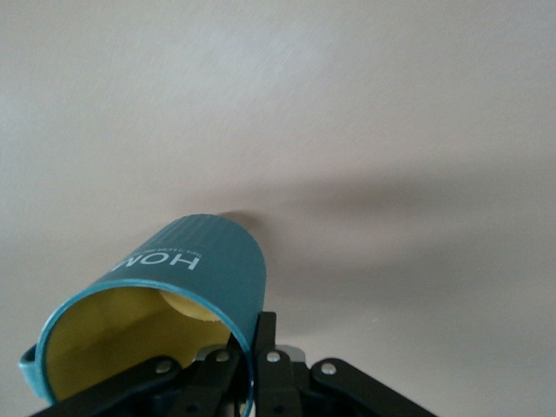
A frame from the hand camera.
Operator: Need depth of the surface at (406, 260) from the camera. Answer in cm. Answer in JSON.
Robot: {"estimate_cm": 24.6}
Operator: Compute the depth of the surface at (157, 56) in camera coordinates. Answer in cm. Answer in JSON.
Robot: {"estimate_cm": 22.6}
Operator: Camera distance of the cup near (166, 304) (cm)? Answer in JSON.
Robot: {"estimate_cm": 21.2}
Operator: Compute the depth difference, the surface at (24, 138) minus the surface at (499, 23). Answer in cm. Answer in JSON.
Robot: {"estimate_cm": 4.8}
